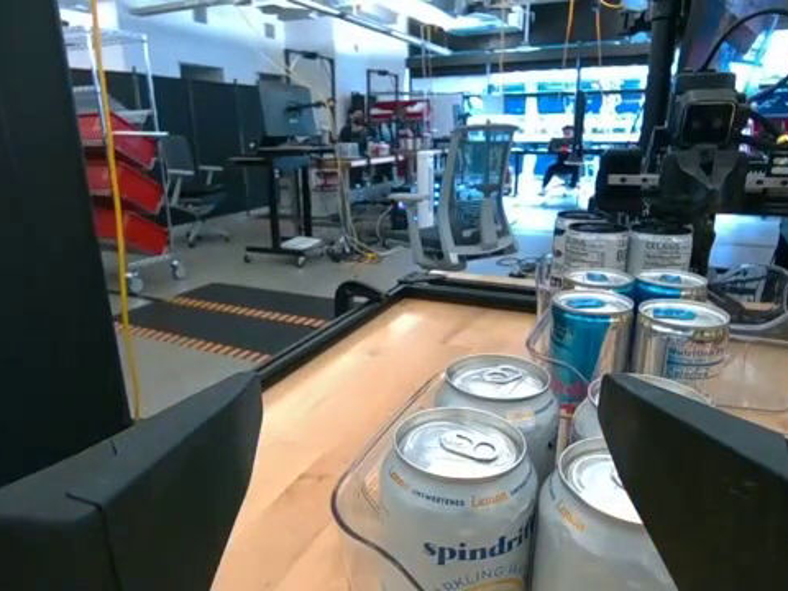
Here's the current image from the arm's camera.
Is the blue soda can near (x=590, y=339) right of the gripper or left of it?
right
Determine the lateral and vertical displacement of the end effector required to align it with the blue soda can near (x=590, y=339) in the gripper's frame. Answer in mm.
You'd move 115 millimeters right and 86 millimeters down.
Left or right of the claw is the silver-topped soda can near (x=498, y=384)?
Pretty sure it's right.
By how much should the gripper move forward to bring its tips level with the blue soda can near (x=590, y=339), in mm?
That'd be 219 millimeters.
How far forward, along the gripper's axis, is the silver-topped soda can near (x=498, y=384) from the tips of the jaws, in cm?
Around 13.7 centimeters forward.
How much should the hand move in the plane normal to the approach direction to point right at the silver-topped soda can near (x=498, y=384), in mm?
It's 40 millimeters right and 74 millimeters down.
